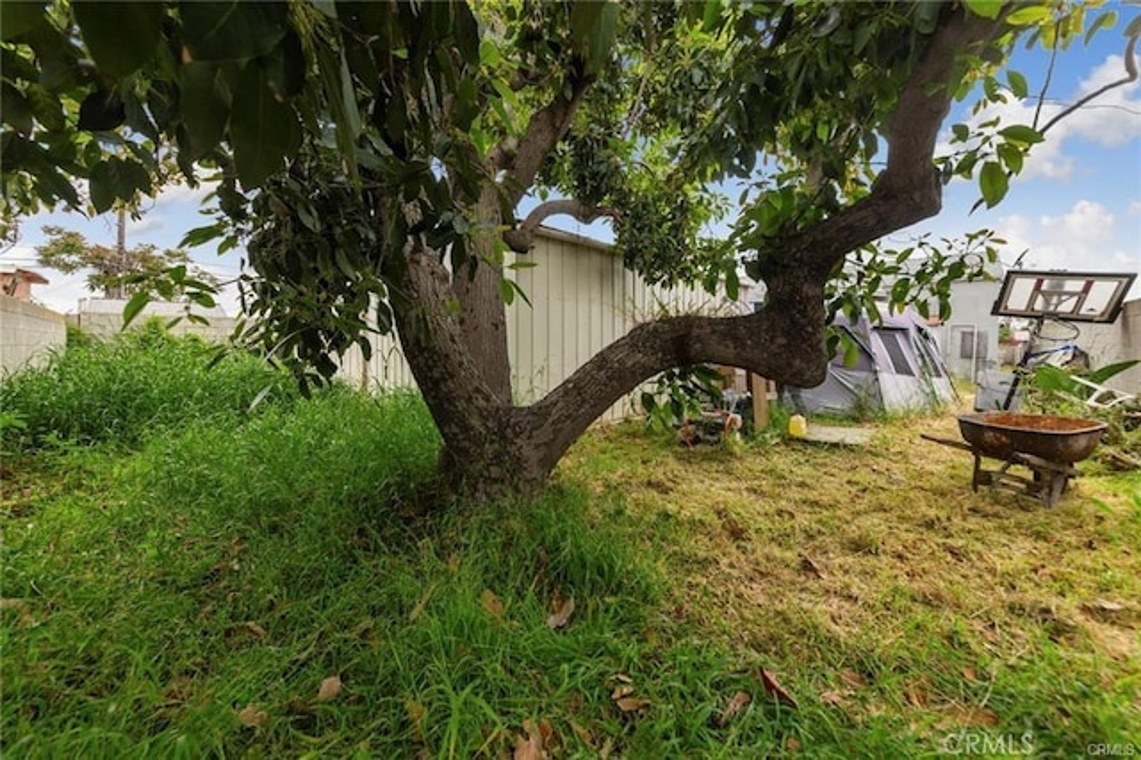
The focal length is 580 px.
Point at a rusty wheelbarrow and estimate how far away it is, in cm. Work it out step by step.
Position in the image: (1026, 450)
Endpoints: (922, 436), (1090, 454)
Apparent size = √((1090 − 922)² + (454 − 436)²) = 169 px
True size ≈ 104.7 cm
Depth = focal length × true size ÷ apparent size = 580 × 104.7 ÷ 169 = 359.3 cm
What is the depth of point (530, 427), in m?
2.960
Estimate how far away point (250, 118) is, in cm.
131.5
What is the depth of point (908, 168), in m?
2.309
